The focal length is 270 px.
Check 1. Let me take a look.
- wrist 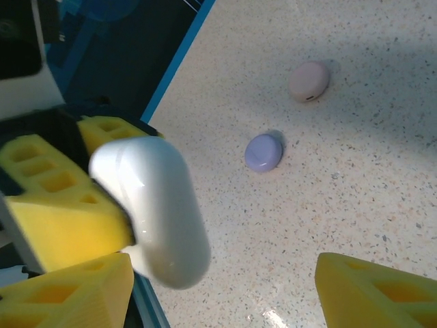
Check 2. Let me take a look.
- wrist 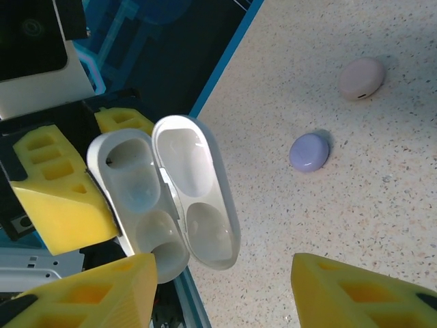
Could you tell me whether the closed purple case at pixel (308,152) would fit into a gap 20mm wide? no
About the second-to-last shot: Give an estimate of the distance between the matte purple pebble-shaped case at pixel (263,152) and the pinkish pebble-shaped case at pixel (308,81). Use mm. 97
